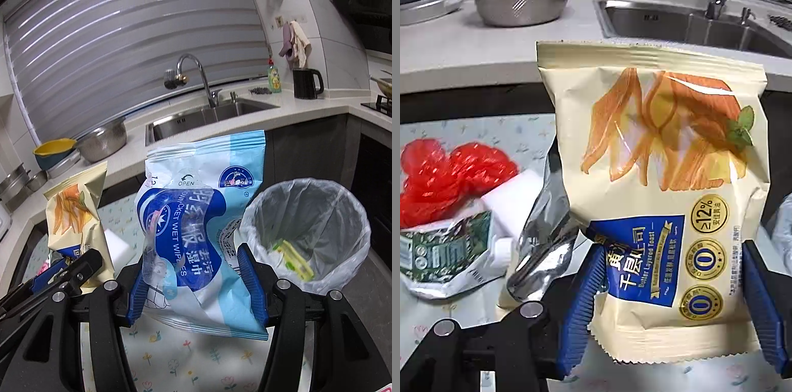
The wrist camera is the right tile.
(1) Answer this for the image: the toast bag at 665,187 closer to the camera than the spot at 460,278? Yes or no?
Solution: Yes
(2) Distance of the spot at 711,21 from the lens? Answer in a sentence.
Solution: Looking through the camera, the spot at 711,21 is about 85.2 cm away.
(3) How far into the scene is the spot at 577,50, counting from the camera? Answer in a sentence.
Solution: From where the picture was taken, the spot at 577,50 is about 12.2 cm away.
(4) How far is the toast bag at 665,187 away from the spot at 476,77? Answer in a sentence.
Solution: Taking depth into account, the toast bag at 665,187 and the spot at 476,77 are 47.0 cm apart.
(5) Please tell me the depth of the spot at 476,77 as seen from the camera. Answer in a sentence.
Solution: The camera is separated from the spot at 476,77 by 47.9 cm.
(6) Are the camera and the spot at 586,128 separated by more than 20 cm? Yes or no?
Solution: No
